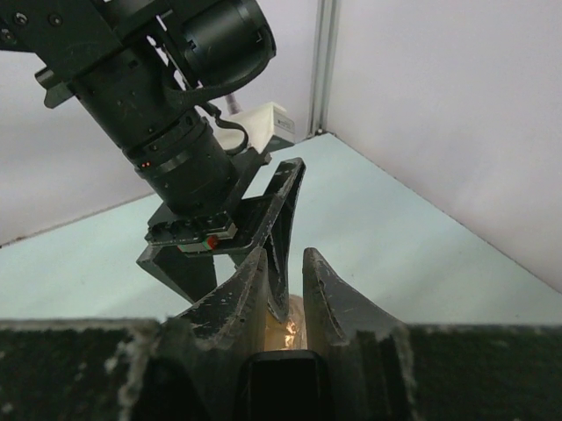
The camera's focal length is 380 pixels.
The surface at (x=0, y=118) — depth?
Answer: Depth: 52.5 cm.
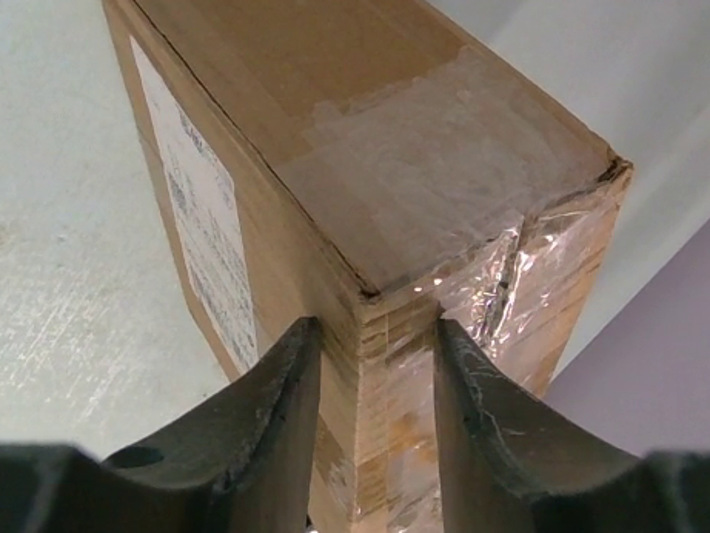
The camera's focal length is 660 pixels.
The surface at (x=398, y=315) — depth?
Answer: Depth: 13.2 cm.
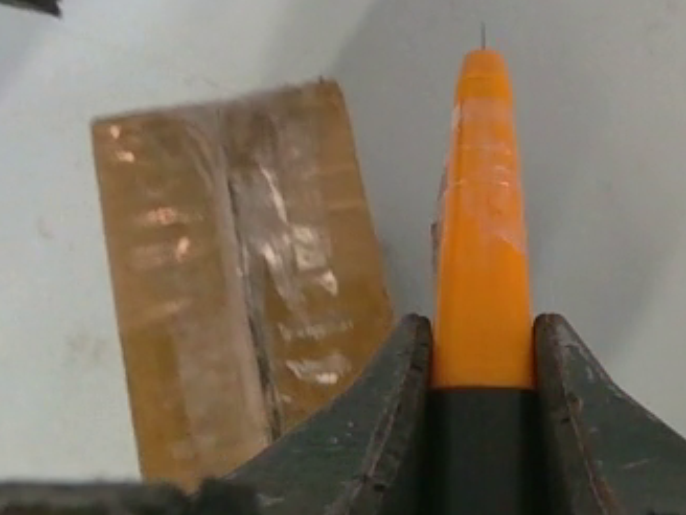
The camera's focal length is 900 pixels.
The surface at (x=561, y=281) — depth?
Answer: Depth: 42.7 cm.
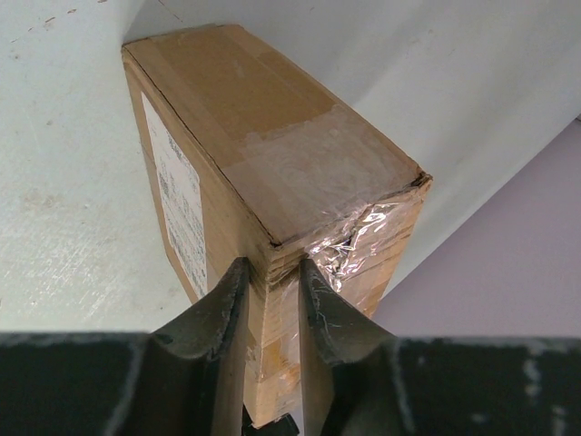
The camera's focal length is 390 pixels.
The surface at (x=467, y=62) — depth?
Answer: Depth: 41.6 cm.
